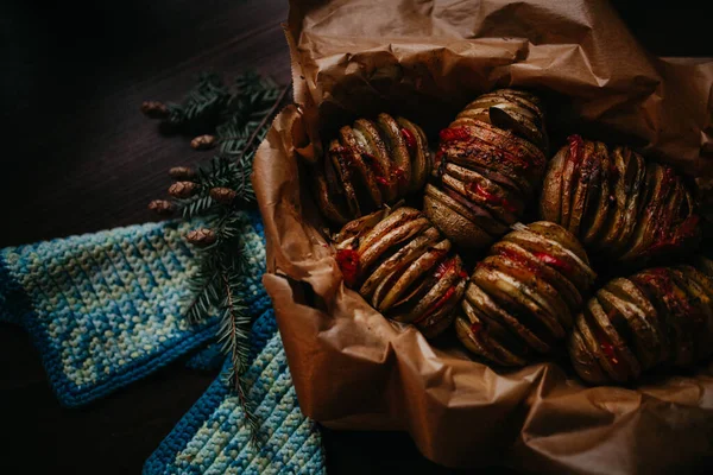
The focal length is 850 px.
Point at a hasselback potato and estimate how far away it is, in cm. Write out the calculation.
Position in the image: (487, 168)
Edges: (454, 241), (522, 92)
Size in pixels = √((522 − 454)² + (241 − 92)²) = 164 px
True size ≈ 9.5 cm
Distance = focal length × true size / size in pixels = 850 × 9.5 / 164 = 49.2 cm
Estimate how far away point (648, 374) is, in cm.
49.4
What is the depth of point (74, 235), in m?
0.57
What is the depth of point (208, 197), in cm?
55.1
